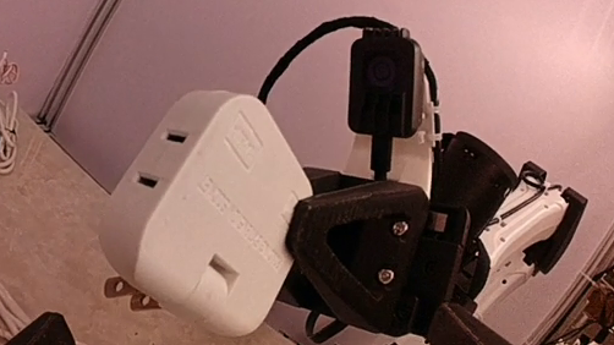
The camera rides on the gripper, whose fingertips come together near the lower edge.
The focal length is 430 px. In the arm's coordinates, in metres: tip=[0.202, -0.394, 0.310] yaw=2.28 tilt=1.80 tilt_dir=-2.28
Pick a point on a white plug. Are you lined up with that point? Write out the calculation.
White plug: pixel (196, 226)
Spot straight below the gripper: below the picture
Gap right in the picture ≈ -0.024 m
Gap up in the picture ≈ 0.009 m
Picture right, in the arm's axes = (cos(yaw), sin(yaw)) = (cos(2.28), sin(2.28)) = (-0.651, 0.759)
Picture up, in the arm's axes = (-sin(yaw), cos(yaw)) = (-0.759, -0.651)
Move = gap right × picture right + gap up × picture up = -0.024 × (-0.651, 0.759) + 0.009 × (-0.759, -0.651) = (0.009, -0.024) m
Goal = tip + move = (0.202, -0.394) + (0.009, -0.024) = (0.211, -0.418) m
Distance to move = √(0.009² + (-0.024)²) = 0.026 m
Lined up (within 0.02 m)? 0.026 ≥ 0.02, so no
